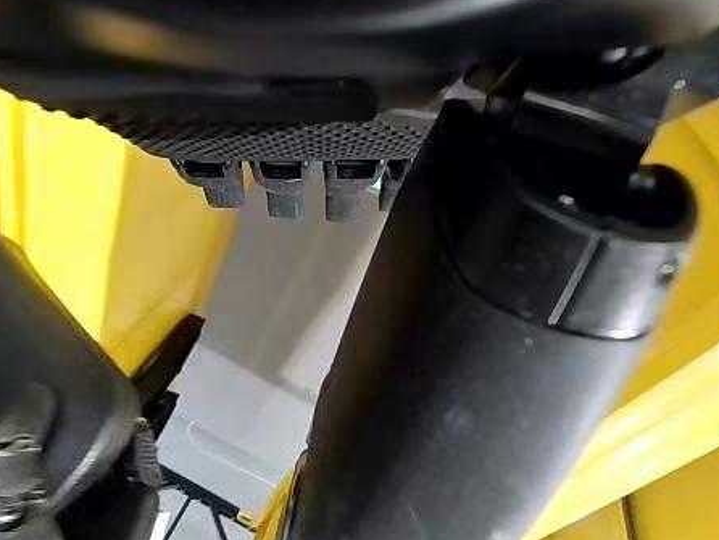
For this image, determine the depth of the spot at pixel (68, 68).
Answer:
6.0 cm.
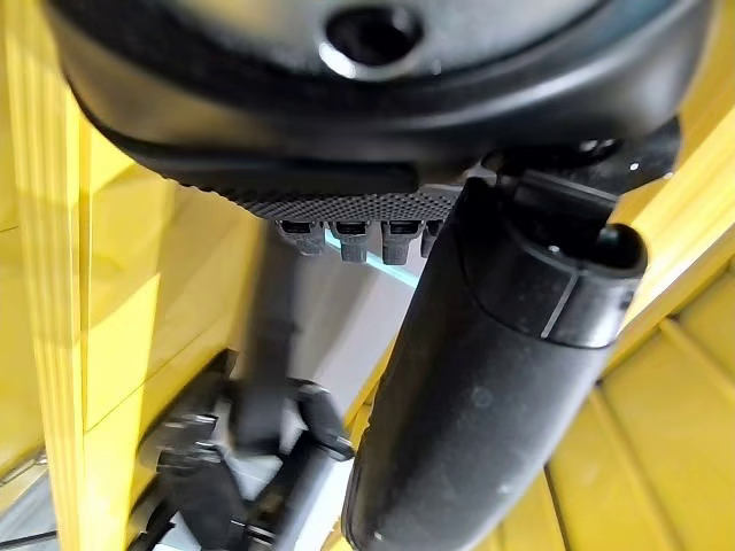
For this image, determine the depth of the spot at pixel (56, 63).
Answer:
14.2 cm.
